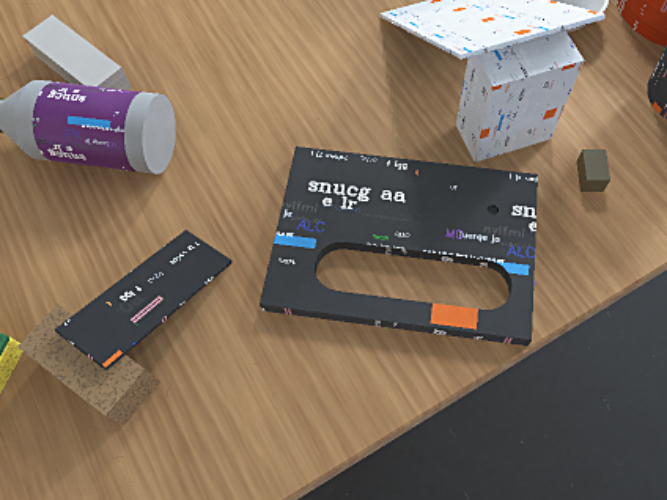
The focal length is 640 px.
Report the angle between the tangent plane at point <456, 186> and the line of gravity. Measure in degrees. 90
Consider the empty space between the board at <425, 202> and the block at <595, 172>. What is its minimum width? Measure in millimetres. 39
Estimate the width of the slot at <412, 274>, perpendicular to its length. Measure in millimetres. 43
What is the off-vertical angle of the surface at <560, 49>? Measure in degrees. 90
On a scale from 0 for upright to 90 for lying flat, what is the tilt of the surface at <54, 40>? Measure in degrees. 90
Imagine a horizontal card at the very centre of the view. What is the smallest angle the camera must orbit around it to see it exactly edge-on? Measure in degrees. 64
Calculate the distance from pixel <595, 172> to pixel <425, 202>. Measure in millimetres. 147
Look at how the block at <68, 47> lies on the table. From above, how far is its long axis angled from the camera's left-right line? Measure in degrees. 42
